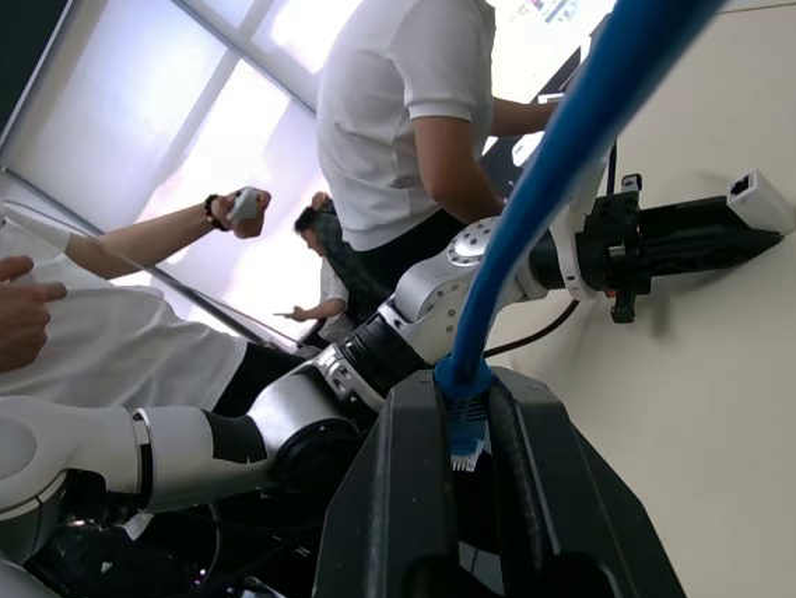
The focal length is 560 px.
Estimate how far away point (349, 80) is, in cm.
87.1
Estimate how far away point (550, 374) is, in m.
0.406
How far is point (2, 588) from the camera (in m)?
0.247
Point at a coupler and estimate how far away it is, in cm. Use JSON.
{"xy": [763, 205], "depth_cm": 28.8}
